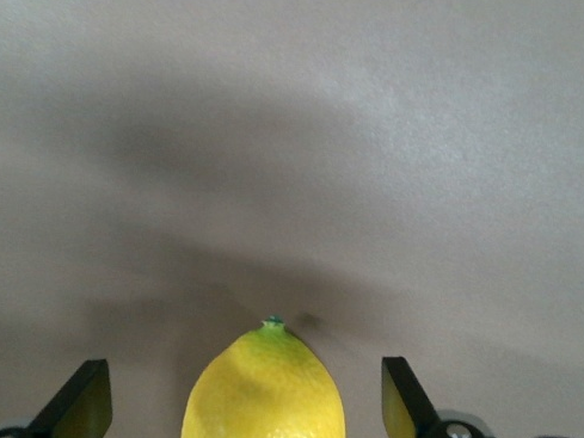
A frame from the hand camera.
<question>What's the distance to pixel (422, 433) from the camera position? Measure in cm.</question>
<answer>Around 11 centimeters.</answer>
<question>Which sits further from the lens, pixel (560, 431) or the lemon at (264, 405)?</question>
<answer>Pixel (560, 431).</answer>
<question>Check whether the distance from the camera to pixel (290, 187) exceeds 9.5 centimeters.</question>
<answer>Yep.</answer>
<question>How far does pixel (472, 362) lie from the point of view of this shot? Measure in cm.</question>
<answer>Around 19 centimeters.</answer>
